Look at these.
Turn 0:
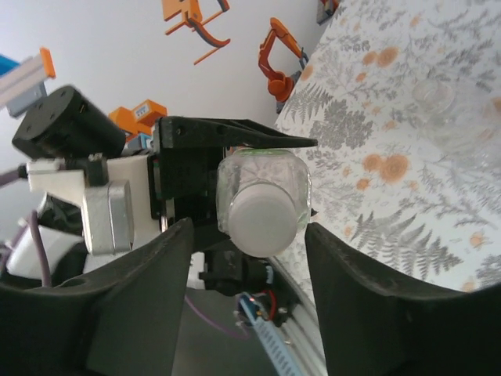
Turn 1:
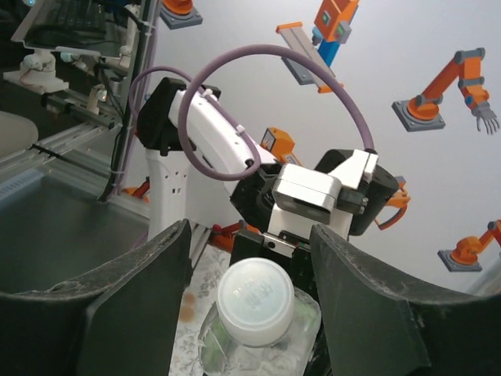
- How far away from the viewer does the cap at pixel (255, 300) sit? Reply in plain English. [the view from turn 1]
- The estimated depth of the cap at pixel (255, 300) from the camera is 12.8 centimetres.
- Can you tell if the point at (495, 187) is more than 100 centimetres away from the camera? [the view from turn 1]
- no
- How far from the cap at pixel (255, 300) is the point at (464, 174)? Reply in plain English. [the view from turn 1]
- The distance of the point at (464, 174) from the cap at pixel (255, 300) is about 79.1 centimetres.
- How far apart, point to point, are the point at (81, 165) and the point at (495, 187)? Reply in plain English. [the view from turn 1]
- The straight-line distance between the point at (81, 165) and the point at (495, 187) is 109.5 centimetres.
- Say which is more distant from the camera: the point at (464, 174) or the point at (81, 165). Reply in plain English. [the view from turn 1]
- In terms of distance to the camera, between the point at (464, 174) and the point at (81, 165) the larger belongs to the point at (81, 165).
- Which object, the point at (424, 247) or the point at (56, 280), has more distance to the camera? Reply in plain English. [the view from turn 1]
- Of the two, the point at (424, 247) and the point at (56, 280), the farther is the point at (424, 247).
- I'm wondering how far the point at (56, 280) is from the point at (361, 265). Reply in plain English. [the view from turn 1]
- The vector from the point at (361, 265) to the point at (56, 280) has a length of 68.3 centimetres.
